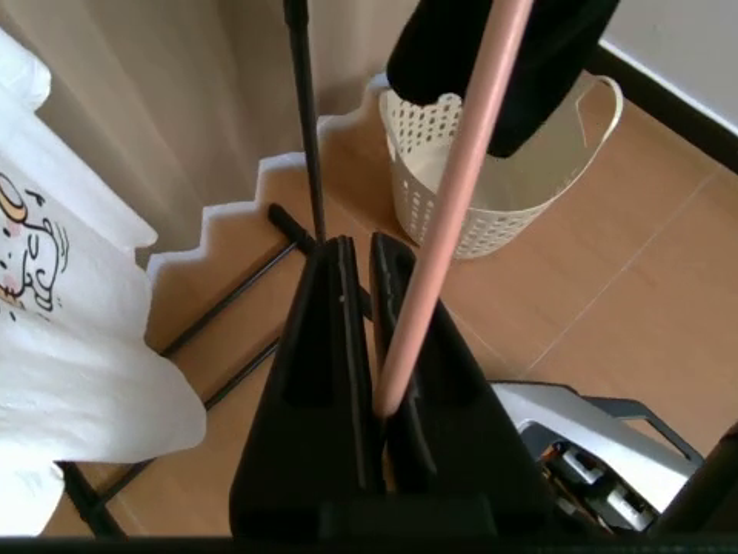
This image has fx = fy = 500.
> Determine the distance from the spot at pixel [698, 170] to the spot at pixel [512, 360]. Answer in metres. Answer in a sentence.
From the spot at pixel [698, 170] to the spot at pixel [512, 360] it is 0.77 m.
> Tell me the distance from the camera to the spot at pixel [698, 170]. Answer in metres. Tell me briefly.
The spot at pixel [698, 170] sits 1.44 m from the camera.
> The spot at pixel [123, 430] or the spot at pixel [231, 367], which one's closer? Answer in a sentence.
Of the spot at pixel [231, 367] and the spot at pixel [123, 430], nearest the camera position is the spot at pixel [123, 430].
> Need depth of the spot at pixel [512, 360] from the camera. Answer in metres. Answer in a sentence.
The camera is separated from the spot at pixel [512, 360] by 1.22 m.
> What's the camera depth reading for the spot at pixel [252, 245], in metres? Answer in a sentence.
By my estimate, the spot at pixel [252, 245] is 1.29 m from the camera.
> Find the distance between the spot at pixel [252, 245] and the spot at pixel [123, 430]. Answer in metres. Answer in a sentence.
The real-world distance between the spot at pixel [252, 245] and the spot at pixel [123, 430] is approximately 0.80 m.
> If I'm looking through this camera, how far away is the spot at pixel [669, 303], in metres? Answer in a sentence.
The distance from the camera to the spot at pixel [669, 303] is 1.28 m.
